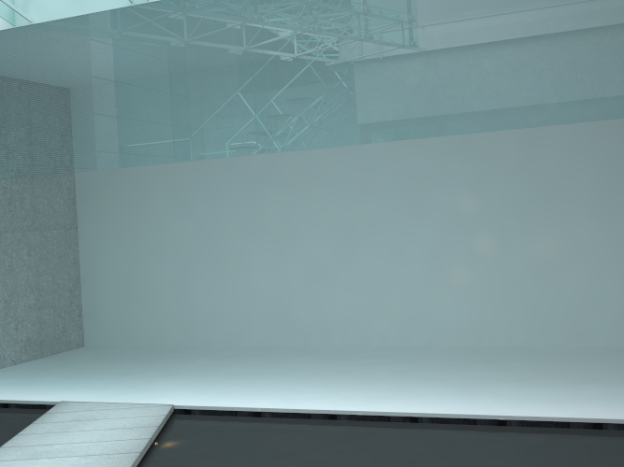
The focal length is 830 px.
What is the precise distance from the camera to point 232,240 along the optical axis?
780 centimetres

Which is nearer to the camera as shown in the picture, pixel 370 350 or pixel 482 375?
pixel 482 375

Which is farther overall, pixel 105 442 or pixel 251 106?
pixel 251 106

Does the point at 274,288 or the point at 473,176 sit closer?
the point at 473,176

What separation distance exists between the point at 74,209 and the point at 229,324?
2.06 metres

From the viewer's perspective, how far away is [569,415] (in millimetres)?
4572

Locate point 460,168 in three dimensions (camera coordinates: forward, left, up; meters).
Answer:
(6.98, -1.25, 0.55)

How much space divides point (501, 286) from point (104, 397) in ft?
10.8

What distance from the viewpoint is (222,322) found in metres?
7.87

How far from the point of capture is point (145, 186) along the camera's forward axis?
8128 mm

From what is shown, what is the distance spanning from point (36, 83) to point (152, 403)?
2.36 meters

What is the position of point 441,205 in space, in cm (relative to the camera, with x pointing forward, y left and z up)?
(705, -109, 24)

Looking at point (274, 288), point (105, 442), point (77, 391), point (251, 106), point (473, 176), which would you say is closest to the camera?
point (105, 442)

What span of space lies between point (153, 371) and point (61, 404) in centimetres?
119

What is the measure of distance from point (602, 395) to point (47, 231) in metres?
5.33

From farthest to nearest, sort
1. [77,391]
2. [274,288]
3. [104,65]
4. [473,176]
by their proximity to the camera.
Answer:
[274,288] → [473,176] → [77,391] → [104,65]

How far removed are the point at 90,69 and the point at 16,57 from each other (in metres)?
0.65

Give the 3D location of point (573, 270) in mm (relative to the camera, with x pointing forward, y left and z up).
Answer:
(6683, -2089, -292)

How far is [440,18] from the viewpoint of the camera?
469 cm

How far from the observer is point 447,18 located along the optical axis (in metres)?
4.67

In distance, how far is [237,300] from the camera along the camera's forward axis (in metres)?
7.80

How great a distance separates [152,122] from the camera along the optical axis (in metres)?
5.41

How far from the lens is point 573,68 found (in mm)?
4438
